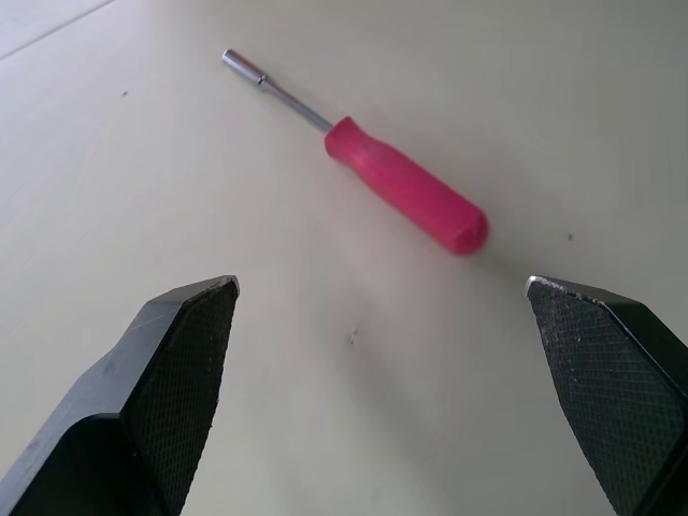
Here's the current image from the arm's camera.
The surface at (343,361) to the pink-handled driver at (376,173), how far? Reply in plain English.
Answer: Straight-line distance, the surface at (343,361) to the pink-handled driver at (376,173): 3 inches.
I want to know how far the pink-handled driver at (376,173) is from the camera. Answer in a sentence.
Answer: Measured from the camera, the pink-handled driver at (376,173) is 7 inches away.
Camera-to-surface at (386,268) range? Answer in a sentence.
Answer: The camera sees the surface at (386,268) at a depth of 7 inches.
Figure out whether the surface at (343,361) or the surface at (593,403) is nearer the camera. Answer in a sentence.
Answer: Comparing how far the surface at (593,403) and the surface at (343,361) are from the camera, the nearer is the surface at (593,403).
